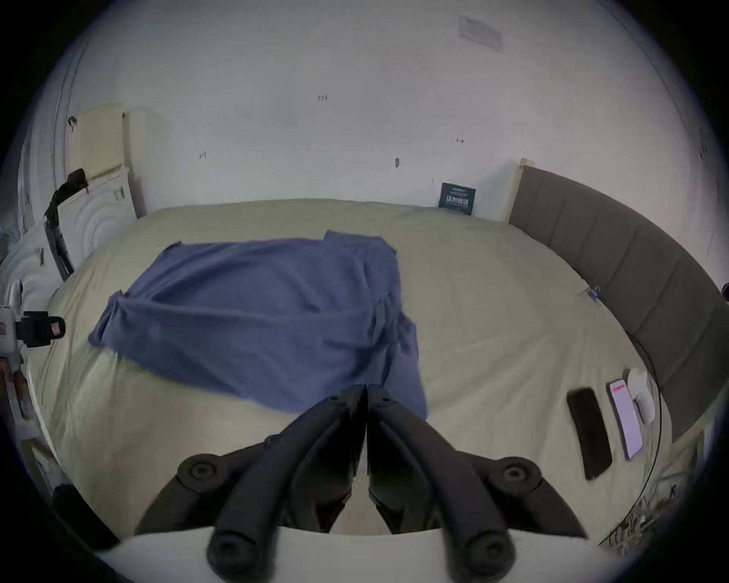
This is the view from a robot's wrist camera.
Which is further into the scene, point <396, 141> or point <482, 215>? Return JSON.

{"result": "point <482, 215>"}

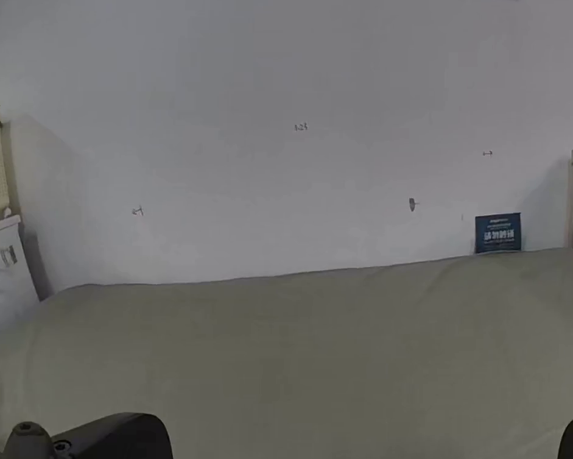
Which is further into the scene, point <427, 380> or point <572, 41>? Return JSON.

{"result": "point <572, 41>"}

